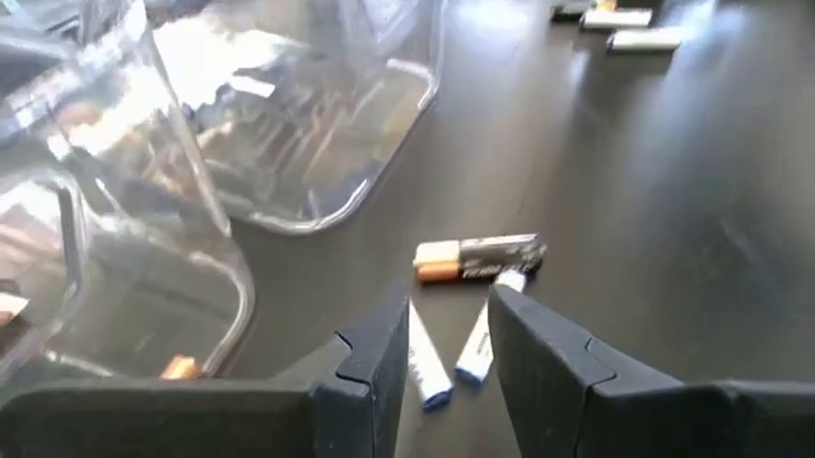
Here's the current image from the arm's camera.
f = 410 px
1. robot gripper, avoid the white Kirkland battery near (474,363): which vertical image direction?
up
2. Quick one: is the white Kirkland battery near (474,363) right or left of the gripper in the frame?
right
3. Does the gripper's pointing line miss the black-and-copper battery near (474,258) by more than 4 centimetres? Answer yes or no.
No.
